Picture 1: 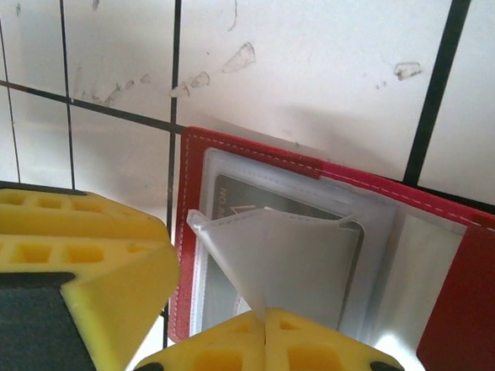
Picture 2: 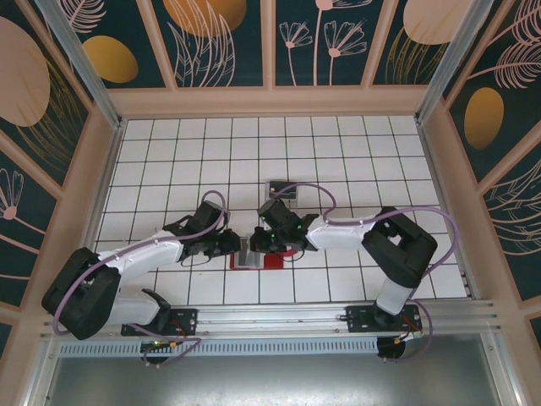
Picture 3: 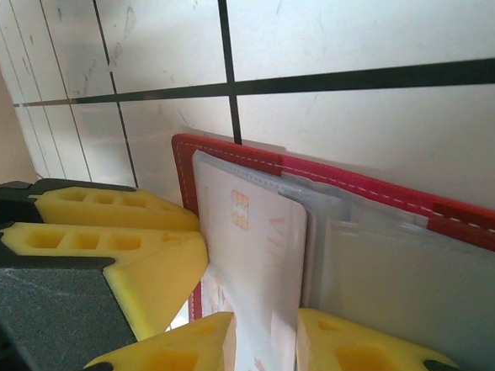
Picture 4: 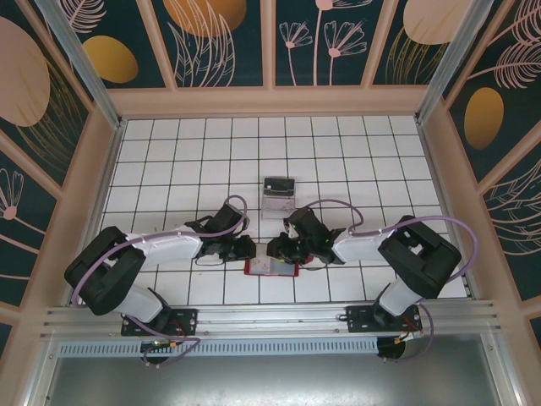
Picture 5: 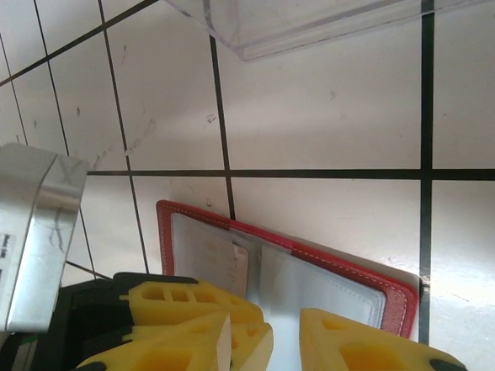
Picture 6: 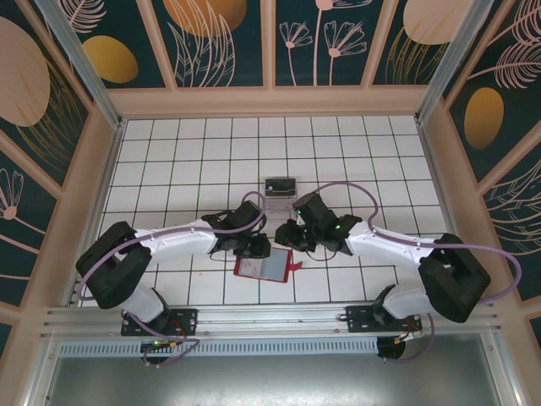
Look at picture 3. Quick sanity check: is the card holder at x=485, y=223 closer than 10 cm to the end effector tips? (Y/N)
Y
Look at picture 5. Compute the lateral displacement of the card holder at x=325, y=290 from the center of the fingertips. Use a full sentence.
To line the gripper up with the card holder at x=325, y=290, it needs to move 2.9 cm to the right.
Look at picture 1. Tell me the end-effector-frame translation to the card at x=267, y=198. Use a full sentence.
My fingers reach the card at x=267, y=198 once I move 0.1 cm to the right, 2.3 cm up and 3.6 cm forward.
